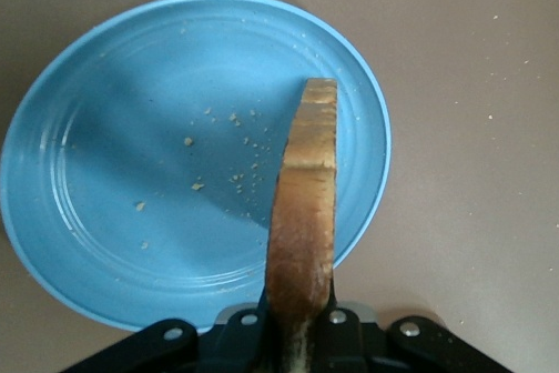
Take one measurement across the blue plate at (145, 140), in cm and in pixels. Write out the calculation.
Physical span ≈ 19.1 cm
Edge pixels: (13, 246), (370, 69)
Apparent span = √((370 - 13)² + (246 - 69)²) = 398 px
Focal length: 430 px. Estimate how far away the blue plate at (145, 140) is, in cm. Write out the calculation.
Depth = focal length × physical span / apparent span = 430 × 19.1 / 398 = 20.6 cm
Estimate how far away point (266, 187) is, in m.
0.258
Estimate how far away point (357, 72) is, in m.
0.238
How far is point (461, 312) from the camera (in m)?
0.408
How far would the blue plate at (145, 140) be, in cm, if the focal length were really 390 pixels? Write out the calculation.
Depth = focal length × physical span / apparent span = 390 × 19.1 / 398 = 18.7 cm
